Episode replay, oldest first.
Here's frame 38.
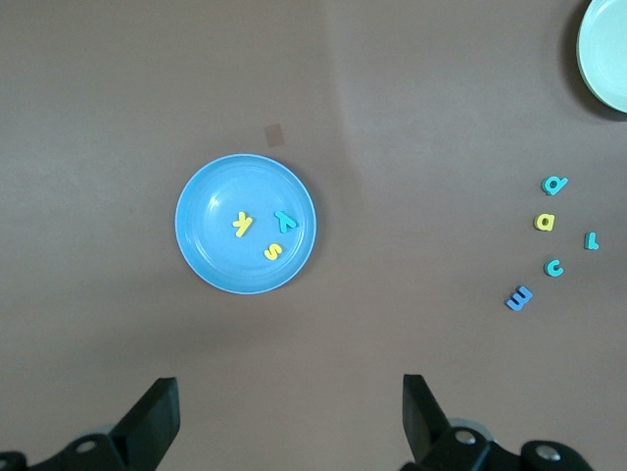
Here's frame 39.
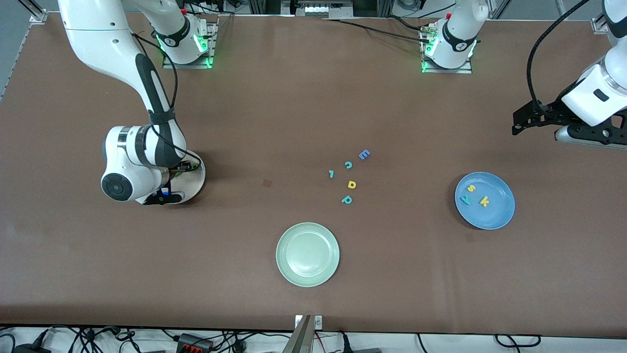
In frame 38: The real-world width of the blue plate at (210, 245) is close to 19.8 cm.
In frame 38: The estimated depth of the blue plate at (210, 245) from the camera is 55.1 cm.
